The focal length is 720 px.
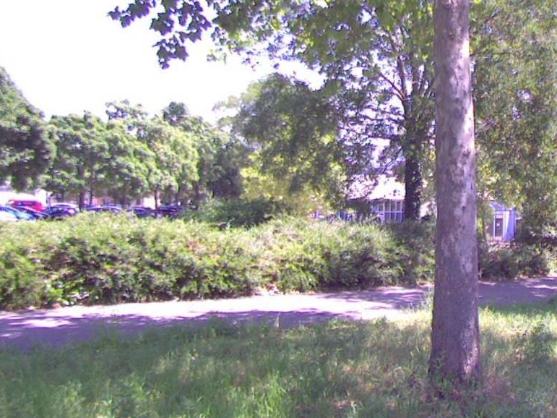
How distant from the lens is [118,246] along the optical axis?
1165 centimetres

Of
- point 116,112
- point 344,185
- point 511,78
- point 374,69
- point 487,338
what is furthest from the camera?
point 116,112

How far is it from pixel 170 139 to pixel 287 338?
62.4 meters

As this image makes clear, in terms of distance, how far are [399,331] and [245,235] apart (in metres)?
7.52

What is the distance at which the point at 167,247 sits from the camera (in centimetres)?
1215

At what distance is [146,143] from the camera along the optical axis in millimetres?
67442

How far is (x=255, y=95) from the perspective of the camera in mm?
20774

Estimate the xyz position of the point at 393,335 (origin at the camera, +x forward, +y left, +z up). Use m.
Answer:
(8.00, -1.30, -1.38)

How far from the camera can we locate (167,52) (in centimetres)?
766

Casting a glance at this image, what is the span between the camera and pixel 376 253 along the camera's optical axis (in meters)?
14.2

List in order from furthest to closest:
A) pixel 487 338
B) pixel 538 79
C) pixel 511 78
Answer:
pixel 538 79, pixel 511 78, pixel 487 338

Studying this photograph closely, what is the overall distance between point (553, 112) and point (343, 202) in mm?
9359

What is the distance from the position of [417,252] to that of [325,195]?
9240mm

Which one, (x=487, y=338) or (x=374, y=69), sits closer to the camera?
(x=487, y=338)

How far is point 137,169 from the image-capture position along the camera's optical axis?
57.7 meters

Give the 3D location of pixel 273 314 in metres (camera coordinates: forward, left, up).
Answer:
(10.40, 0.04, -1.46)

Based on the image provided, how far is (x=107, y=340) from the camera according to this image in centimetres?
767

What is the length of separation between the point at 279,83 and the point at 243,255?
33.2 ft

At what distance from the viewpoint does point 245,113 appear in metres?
21.2

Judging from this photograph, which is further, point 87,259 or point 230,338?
point 87,259

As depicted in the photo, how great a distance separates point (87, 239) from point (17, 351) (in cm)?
447

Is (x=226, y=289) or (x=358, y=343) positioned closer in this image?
(x=358, y=343)

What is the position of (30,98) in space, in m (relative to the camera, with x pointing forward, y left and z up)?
(42.57, 13.22, 5.75)
